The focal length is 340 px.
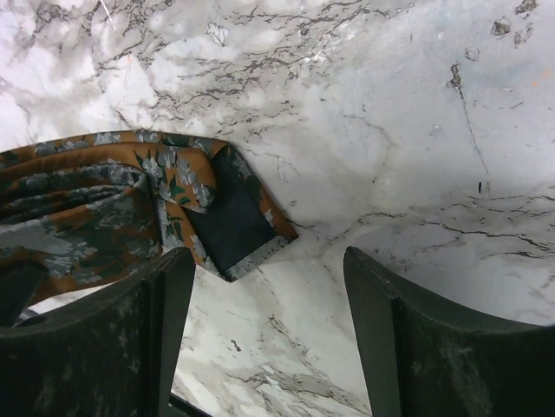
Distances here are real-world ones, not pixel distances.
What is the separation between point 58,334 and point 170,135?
139mm

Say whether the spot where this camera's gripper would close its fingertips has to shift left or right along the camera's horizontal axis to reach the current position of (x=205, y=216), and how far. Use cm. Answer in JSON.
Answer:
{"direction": "left", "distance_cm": 3.4}

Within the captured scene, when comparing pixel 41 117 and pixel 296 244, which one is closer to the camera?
pixel 296 244

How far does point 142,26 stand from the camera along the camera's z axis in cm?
17.0

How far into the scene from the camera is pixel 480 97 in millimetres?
105

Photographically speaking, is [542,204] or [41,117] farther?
[41,117]

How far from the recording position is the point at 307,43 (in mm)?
128

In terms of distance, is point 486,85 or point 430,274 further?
point 430,274

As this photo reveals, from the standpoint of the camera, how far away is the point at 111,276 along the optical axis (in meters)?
0.191

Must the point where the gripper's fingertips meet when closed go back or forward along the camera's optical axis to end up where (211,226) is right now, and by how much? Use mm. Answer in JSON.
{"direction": "forward", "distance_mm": 36}

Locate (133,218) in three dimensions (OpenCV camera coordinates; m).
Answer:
(-0.080, 0.004, 0.185)

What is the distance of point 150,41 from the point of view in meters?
0.170

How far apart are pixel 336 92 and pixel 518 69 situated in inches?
2.25

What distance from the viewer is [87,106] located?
21.9 cm

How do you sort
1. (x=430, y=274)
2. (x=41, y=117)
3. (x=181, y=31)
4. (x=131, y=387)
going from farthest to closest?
(x=41, y=117) > (x=181, y=31) > (x=430, y=274) > (x=131, y=387)

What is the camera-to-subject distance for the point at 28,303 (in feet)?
0.560

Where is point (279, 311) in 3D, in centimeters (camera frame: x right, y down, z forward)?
(0.0, 5.6, 19.0)

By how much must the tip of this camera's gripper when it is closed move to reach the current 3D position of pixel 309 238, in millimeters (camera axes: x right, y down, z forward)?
(19, -6, 12)

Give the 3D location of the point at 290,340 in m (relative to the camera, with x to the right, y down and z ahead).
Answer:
(0.006, 0.074, 0.194)

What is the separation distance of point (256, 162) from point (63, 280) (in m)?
0.122

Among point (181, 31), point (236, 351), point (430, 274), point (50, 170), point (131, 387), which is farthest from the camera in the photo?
point (236, 351)

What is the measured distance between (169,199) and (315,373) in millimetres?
128

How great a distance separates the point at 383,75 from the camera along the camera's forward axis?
0.118 meters

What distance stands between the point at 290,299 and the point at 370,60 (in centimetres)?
12.2

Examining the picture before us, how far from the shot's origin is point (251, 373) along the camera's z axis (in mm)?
227

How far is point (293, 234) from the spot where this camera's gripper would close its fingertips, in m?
0.020

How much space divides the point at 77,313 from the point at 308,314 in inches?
4.79
